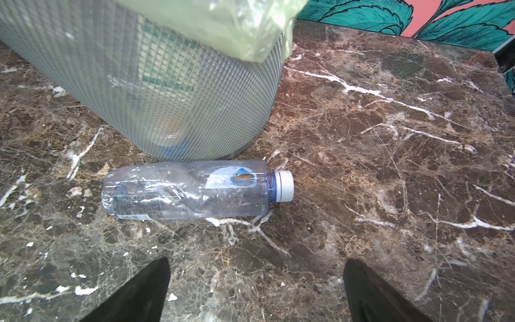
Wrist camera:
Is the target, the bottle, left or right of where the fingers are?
Left.
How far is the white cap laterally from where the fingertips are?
Right: 3.1cm.
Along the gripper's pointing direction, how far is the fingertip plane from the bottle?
7.9cm.
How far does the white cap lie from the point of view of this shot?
18.6cm.
